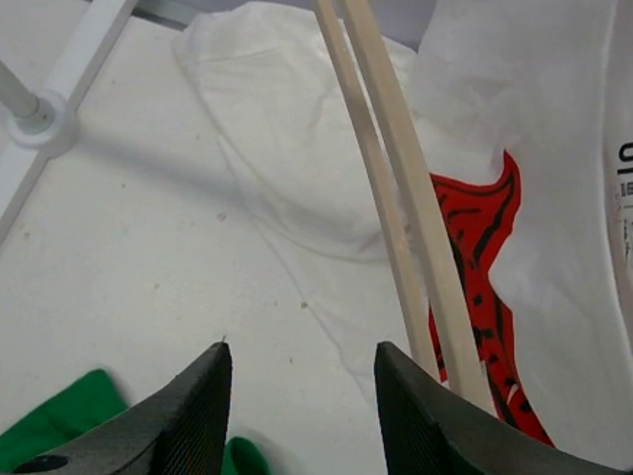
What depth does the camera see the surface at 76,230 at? 51.3 centimetres
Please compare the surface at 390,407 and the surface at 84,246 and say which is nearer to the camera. The surface at 390,407
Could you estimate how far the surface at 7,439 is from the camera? 43.4 centimetres
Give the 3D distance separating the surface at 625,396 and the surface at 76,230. 45.7 centimetres
